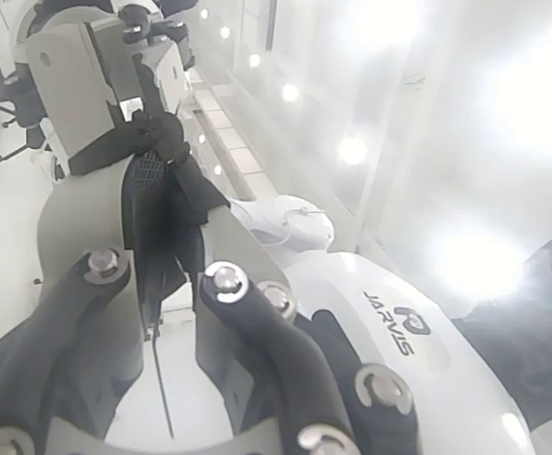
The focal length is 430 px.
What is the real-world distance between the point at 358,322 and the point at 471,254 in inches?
185.48

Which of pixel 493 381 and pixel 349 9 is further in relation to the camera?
pixel 349 9

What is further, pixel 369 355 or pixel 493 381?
pixel 493 381

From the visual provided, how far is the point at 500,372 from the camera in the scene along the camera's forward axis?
584mm

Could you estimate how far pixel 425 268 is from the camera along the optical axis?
5.282m

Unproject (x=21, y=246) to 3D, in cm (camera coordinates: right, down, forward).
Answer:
(-231.0, 18.1, 355.3)

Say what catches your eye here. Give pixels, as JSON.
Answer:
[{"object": "thin black zip tie", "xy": [161, 383]}]

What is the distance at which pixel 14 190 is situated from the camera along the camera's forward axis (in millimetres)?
3437

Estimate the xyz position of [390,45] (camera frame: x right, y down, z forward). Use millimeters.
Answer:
(1204, -2052, 4961)

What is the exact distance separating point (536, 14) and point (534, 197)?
1.529 meters

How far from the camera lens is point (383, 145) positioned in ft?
17.558

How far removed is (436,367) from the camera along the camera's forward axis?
45.6cm

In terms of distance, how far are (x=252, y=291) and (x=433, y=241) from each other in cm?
526.3

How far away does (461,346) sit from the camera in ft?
1.635

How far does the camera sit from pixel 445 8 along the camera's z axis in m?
4.446

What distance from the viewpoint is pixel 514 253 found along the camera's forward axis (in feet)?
14.869

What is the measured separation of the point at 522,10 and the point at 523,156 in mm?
1230

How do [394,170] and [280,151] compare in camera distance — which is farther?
[280,151]
